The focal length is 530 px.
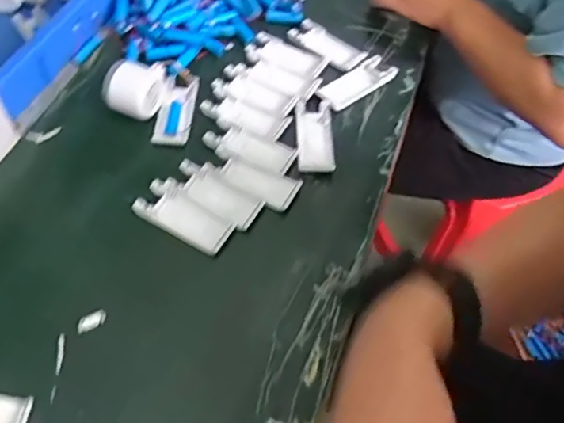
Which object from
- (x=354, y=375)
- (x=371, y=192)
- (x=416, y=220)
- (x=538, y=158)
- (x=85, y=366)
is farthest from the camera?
(x=416, y=220)

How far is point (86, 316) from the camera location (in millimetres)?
496

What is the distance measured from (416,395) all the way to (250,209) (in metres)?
0.302

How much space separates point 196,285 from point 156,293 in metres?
0.040

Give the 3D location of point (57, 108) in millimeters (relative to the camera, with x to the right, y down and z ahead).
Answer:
(-272, -124, 620)

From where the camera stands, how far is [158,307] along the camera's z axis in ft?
1.705

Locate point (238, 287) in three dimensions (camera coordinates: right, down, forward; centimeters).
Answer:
(-4.5, 7.4, 53.2)

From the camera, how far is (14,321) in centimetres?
52.2

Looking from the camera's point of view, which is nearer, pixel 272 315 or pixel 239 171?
pixel 272 315

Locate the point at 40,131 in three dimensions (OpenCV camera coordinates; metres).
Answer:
(-0.284, -0.094, 0.605)

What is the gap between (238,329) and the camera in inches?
20.40

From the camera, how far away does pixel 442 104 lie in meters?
0.864

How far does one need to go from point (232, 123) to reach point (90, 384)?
0.319 metres

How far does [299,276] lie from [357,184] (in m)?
0.174

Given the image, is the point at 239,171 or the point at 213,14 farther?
the point at 213,14

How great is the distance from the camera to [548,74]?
581 mm

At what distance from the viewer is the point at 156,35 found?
68.5cm

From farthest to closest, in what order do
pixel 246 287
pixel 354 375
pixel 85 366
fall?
pixel 246 287
pixel 85 366
pixel 354 375

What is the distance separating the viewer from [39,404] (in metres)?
0.450

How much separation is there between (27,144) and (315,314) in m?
0.377

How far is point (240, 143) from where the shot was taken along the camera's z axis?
0.612 m

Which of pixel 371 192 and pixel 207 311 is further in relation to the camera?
pixel 371 192

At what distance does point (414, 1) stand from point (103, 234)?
0.497m
